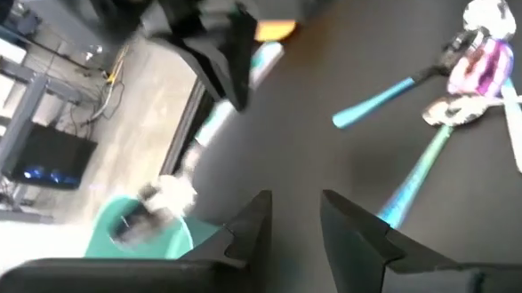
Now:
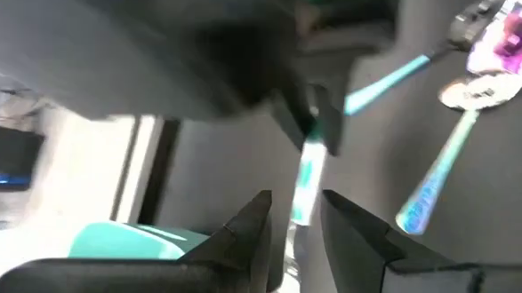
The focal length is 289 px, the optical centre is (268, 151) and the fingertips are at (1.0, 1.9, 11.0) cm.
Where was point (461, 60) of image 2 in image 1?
[442, 84]
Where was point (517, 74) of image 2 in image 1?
[486, 96]
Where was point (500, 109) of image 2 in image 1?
[472, 127]
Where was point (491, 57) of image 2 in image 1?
[464, 81]
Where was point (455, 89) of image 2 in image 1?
[435, 108]
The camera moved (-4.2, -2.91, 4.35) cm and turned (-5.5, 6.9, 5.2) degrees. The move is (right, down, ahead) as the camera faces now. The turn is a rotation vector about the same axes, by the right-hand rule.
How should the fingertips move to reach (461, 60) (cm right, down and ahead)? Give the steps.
In image 1: (442, 84)
Lens distortion: small
Without the rotation = (442, 84) rotated by (5.5, -6.9, -5.2) degrees = (394, 45)
Disparity in x = 394 - 461 = -67 px
Pixels from centre = 394 - 268 = 126 px
Depth = (focal length * move right - pixels from centre * move ahead) / disparity = (289 * (-4.2) - 126 * 4.35) / (-67) = (-1213.8 - 548.1) / (-67) = -1761.9 / (-67) = 26.3 cm
Right of the camera: about 17.8 cm
Down from the camera: about -8.4 cm
From the fingertips = (right, down, depth) - fingertips = (17.8, -8.4, 26.3) - (1.0, 1.9, 11.0) = (16.8, -10.3, 15.3) cm
Between the fingers? no
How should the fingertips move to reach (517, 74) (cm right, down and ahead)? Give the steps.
In image 1: (486, 96)
Lens distortion: small
Without the rotation = (486, 96) rotated by (5.5, -6.9, -5.2) degrees = (434, 55)
Disparity in x = 434 - 517 = -83 px
Pixels from centre = 434 - 268 = 166 px
Depth = (focal length * move right - pixels from centre * move ahead) / disparity = (289 * (-4.2) - 166 * 4.35) / (-83) = (-1213.8 - 722.1) / (-83) = -1935.9 / (-83) = 23.3 cm
Right of the camera: about 20.3 cm
Down from the camera: about -6.3 cm
From the fingertips = (right, down, depth) - fingertips = (20.3, -6.3, 23.3) - (1.0, 1.9, 11.0) = (19.3, -8.2, 12.3) cm
Between the fingers? no
